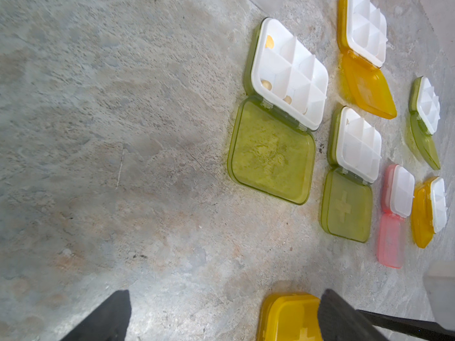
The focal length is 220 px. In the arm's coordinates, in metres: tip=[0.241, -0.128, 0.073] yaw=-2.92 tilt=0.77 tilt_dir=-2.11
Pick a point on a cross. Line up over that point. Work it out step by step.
Cross: at (343, 208)
Going straight down, the gripper lands at: (174, 260)
Gap right in the picture ≈ 0.203 m
Gap up in the picture ≈ 0.021 m
Picture right, in the arm's axes = (cos(yaw), sin(yaw)) = (cos(-2.92), sin(-2.92)) = (-0.976, -0.220)
Picture up, in the arm's axes = (-sin(yaw), cos(yaw)) = (0.220, -0.976)
Move = gap right * picture right + gap up * picture up = 0.203 * (-0.976, -0.220) + 0.021 * (0.220, -0.976) = (-0.194, -0.065) m
Target = tip + move = (0.241, -0.128) + (-0.194, -0.065) = (0.047, -0.193) m
Length of the move = sqrt((-0.194)^2 + (-0.065)^2) = 0.205 m
Lined up to begin with (within 0.02 m)? 0.205 >= 0.02, so no
